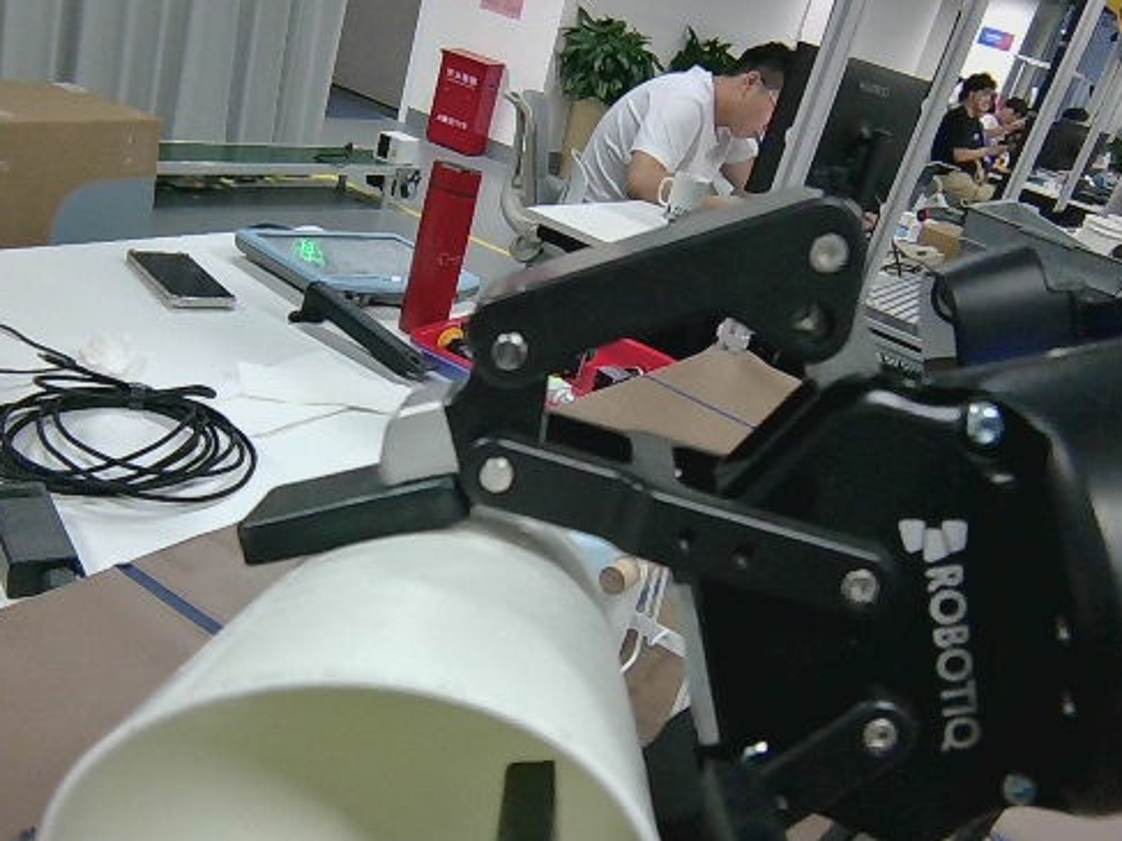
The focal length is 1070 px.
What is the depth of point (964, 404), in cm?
16.2
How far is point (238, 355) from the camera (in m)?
1.179
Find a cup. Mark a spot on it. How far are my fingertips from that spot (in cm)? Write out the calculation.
Where the fingertips would meet: pixel (650, 825), depth: about 16.0 cm
Cup: pixel (309, 777), depth: about 18.0 cm
Forward = object depth - fingertip depth = 18.0 - 16.0 = 2.0 cm
Right of the fingertips: about -5.6 cm
Down from the fingertips: about -0.1 cm
Straight-line distance = sqrt(forward^2 + right^2 + down^2) = sqrt(2.0^2 + (-5.6)^2 + (-0.1)^2) = 5.9 cm
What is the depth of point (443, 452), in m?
0.167
